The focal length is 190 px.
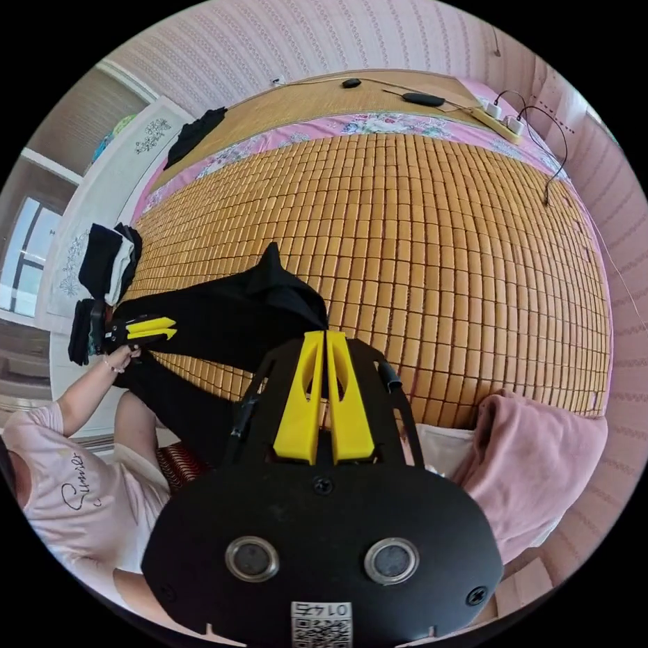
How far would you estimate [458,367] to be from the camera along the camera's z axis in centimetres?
23.7

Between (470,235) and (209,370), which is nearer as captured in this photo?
(470,235)

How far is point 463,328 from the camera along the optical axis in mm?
246

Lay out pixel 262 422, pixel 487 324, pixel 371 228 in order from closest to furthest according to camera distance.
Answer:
pixel 262 422, pixel 487 324, pixel 371 228

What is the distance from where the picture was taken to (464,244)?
10.34 inches

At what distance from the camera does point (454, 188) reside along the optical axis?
0.282 m

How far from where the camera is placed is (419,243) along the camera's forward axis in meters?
0.287

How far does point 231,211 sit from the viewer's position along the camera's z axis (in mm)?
449

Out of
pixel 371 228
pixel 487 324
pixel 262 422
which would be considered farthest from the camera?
pixel 371 228

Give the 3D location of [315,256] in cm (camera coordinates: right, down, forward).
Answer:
(-1.5, -12.1, 34.0)

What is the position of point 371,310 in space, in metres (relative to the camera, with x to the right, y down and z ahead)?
(0.072, -0.020, 0.292)

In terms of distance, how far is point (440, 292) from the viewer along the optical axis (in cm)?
26.8

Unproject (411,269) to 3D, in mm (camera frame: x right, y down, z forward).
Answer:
(138, -88, 286)

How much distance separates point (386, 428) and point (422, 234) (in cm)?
32.7

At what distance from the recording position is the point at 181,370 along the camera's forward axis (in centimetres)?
40.1

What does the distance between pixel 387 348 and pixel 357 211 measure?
25.8 cm

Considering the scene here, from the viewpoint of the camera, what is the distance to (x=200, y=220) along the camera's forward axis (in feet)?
1.595

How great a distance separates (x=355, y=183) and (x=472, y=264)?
0.915 feet

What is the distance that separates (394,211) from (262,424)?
37.5 centimetres

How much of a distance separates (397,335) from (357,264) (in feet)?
0.433

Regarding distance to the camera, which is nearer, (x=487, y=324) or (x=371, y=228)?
(x=487, y=324)

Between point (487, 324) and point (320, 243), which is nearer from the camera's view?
point (487, 324)

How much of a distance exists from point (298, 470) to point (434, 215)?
393mm
